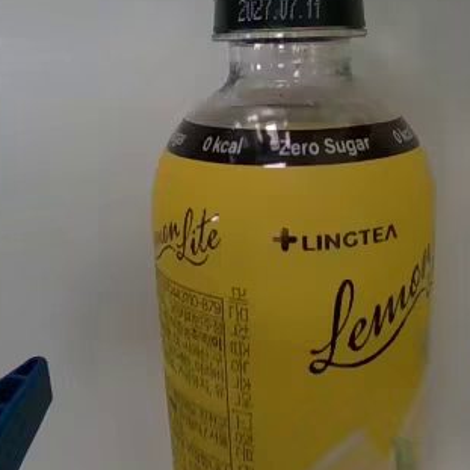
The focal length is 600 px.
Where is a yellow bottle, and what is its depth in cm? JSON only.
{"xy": [296, 377], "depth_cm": 11.3}
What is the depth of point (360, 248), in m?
0.108
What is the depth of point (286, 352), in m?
0.112
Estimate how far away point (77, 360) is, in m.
0.185
